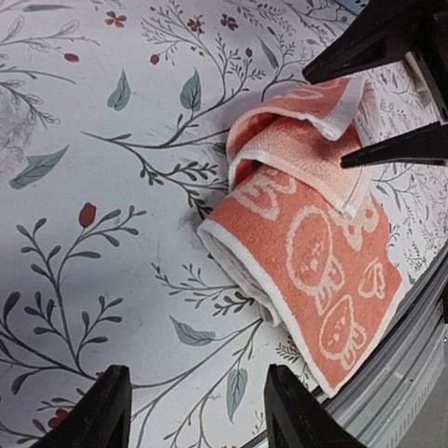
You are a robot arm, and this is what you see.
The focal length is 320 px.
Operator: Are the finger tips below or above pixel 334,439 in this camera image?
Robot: above
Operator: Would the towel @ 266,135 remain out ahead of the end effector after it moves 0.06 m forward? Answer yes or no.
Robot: yes
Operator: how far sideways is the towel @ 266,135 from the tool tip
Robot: right by 38 mm
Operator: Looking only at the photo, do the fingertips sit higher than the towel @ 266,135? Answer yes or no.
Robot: no
